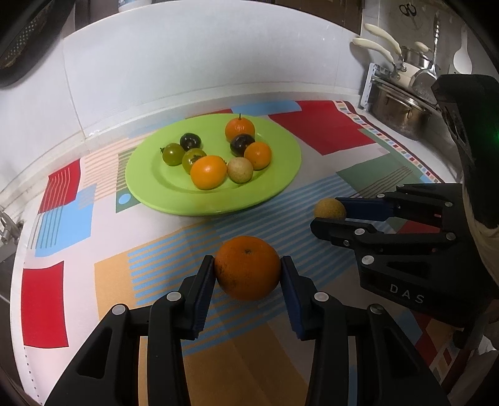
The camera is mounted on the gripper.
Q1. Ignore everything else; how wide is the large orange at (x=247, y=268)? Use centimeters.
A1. For the large orange at (x=247, y=268), the width is 3.8 centimetres.

